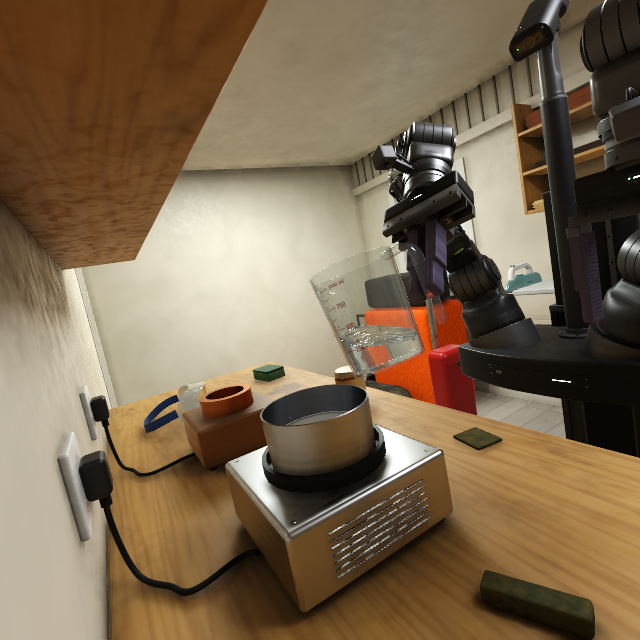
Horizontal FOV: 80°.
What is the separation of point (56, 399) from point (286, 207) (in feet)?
10.789

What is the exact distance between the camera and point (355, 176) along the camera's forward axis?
12.599ft

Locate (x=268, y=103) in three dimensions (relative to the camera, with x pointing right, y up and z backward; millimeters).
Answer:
(-300, 1261, -2217)

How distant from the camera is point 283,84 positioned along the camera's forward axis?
6.686ft

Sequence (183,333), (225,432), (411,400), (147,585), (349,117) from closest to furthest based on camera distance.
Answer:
(147,585), (225,432), (411,400), (349,117), (183,333)

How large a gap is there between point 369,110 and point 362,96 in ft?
0.817

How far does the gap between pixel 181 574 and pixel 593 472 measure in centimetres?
47.8

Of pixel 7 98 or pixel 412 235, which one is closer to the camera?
pixel 7 98

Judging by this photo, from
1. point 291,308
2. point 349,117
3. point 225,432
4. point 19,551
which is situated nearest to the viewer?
point 19,551

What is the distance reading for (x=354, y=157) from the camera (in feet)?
11.907

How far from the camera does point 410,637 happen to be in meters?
0.293

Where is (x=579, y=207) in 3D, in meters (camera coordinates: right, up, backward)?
(0.269, 0.117, -0.395)

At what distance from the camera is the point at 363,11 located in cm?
158.2

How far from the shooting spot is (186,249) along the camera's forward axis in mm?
3074

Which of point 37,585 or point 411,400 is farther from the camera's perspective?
point 411,400

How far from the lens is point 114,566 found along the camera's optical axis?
444 mm

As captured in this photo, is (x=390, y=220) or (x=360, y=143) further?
(x=360, y=143)

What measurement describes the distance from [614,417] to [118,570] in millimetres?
1094

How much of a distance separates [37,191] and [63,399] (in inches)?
9.48

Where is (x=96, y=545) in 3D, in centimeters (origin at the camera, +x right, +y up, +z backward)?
(-25.0, -25.2, -42.6)

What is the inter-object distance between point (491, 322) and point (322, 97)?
1.942m

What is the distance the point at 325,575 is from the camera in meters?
0.330

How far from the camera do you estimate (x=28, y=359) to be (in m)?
0.333
